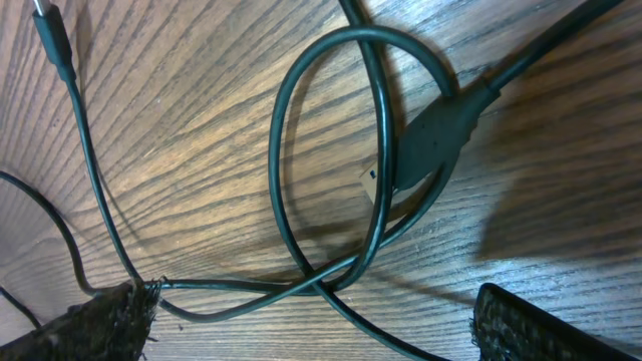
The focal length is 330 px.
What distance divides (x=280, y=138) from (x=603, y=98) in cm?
9.4

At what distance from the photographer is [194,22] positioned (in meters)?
0.122

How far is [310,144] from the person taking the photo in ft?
0.393

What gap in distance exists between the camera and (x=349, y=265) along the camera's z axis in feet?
0.413

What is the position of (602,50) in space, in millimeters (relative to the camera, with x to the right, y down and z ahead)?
(66, -30, 75)

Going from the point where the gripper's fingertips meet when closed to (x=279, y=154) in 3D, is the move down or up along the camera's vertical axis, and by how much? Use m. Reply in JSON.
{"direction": "up", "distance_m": 0.044}

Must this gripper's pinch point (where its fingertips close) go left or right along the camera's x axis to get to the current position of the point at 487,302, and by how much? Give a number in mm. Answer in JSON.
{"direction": "right", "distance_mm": 47}

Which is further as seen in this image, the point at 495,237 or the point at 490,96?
the point at 495,237

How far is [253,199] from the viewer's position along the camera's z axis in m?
0.143

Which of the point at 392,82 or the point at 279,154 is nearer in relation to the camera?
the point at 392,82

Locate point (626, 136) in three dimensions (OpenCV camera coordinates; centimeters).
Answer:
(7.6, -1.0, 7.9)

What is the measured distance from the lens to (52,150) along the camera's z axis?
206 mm

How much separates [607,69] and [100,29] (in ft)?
0.607

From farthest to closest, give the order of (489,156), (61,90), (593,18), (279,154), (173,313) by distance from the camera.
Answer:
(173,313), (61,90), (279,154), (489,156), (593,18)

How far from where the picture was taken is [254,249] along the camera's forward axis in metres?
0.156

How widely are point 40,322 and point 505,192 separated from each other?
48.5 centimetres

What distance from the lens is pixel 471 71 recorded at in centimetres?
8.8

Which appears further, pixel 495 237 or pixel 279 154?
pixel 279 154

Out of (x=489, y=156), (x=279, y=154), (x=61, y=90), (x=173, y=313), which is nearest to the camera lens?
(x=489, y=156)

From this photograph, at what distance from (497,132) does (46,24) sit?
17.8 centimetres

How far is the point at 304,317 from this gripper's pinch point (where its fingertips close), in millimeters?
72

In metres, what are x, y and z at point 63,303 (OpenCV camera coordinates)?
(-0.243, 0.119, 0.307)

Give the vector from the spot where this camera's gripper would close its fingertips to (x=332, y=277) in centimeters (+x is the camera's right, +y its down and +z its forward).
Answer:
(0.6, 0.7, 4.4)

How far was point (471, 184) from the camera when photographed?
0.327 feet

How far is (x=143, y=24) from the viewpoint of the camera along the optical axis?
13.3 cm

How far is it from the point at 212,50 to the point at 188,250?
11.1 cm

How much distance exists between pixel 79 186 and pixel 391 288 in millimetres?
203
